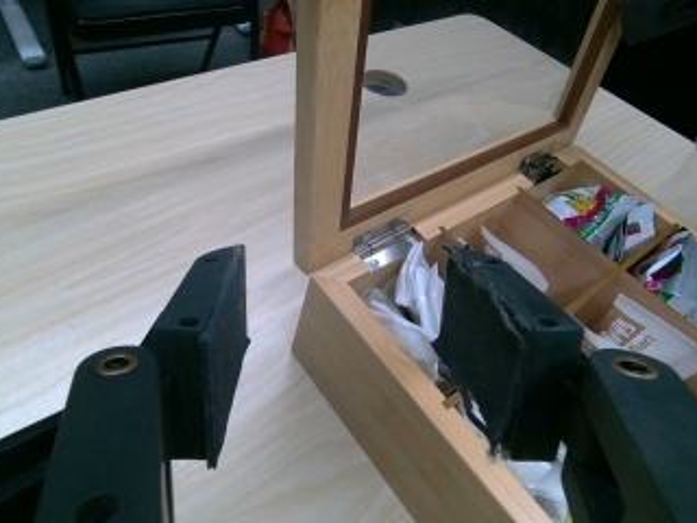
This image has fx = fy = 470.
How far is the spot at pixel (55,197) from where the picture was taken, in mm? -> 309 mm from the camera.
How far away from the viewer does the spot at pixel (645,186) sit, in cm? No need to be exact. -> The depth is 46 cm.
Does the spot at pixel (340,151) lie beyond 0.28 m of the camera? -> No.
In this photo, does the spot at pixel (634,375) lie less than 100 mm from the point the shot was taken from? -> Yes.
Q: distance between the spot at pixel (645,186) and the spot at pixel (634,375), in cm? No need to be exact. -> I get 46 cm.
